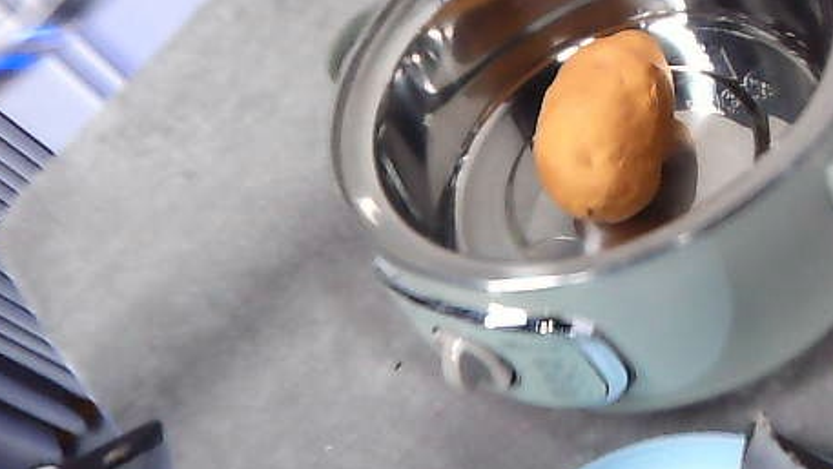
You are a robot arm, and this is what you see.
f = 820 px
How far the fingers are from the sage-green steamer at (664,309)? Use a full sentence.
Answer:
Distance from the claw tips to the sage-green steamer at (664,309) is estimated at 18.1 centimetres.
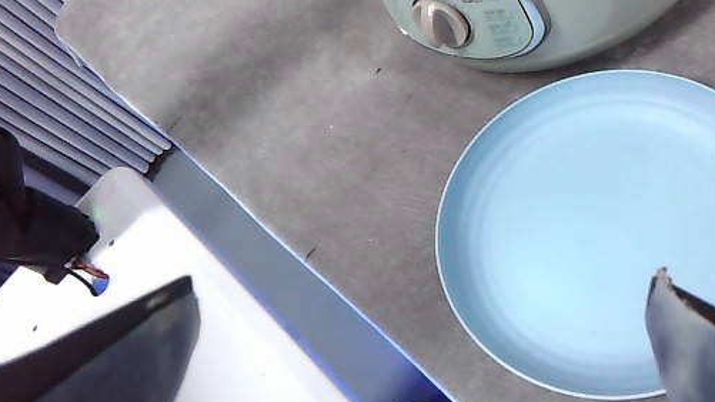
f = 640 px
How far the fingers are from the plate at (618,228)? Use a full sentence.
Answer:
Distance from the claw tips to the plate at (618,228) is estimated at 27.0 centimetres.
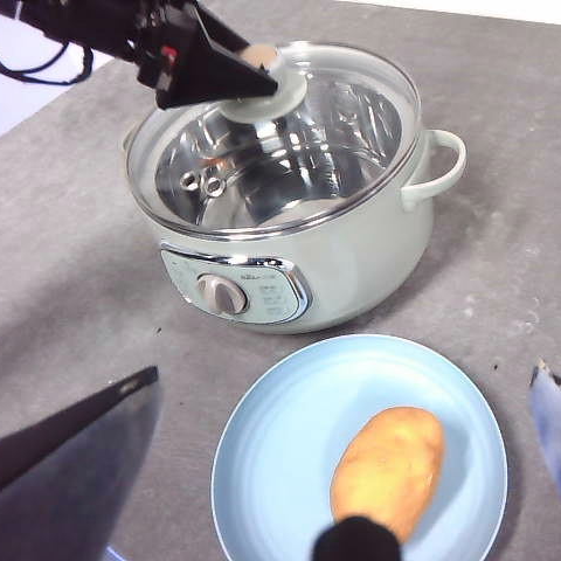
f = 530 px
How far the fingers are from the plate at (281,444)? Use a full sentence.
Answer:
Distance from the claw tips to the plate is estimated at 28.3 centimetres.
